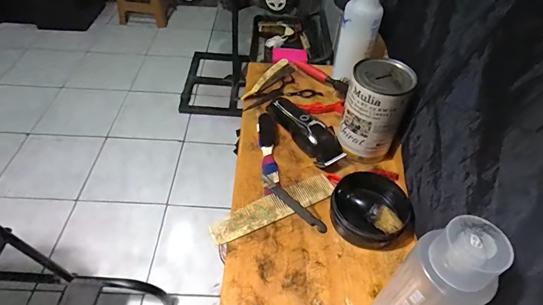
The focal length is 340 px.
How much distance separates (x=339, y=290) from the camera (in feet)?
1.336

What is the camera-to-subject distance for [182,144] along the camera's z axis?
174.0 cm

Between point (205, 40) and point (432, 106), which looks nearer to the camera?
point (432, 106)

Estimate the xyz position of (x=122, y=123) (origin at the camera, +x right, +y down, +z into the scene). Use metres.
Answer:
(-0.839, -0.161, 1.913)

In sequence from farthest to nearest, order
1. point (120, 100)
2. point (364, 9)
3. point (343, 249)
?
1. point (120, 100)
2. point (364, 9)
3. point (343, 249)

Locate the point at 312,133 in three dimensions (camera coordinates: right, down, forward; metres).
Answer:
(0.065, -0.030, 0.532)

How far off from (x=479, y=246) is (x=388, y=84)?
0.884ft

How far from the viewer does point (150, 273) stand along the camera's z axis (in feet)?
4.379

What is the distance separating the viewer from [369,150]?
521 mm

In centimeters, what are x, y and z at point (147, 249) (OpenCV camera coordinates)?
(-50.9, 40.0, 139.6)

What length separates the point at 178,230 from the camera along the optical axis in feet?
4.928

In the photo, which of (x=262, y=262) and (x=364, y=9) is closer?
(x=262, y=262)

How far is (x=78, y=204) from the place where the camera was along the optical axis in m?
1.476

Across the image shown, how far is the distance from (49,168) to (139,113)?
0.544 metres

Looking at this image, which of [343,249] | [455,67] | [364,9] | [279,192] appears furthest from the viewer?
[364,9]

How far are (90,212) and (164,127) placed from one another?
2.257 ft

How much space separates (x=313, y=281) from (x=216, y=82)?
1898mm

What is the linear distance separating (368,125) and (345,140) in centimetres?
5.5

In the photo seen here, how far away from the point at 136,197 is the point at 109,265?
0.316m

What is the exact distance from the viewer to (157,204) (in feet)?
5.010

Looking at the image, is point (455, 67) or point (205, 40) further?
point (205, 40)

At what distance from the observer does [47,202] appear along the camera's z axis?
1.500 metres

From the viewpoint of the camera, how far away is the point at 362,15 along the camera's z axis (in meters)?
0.575
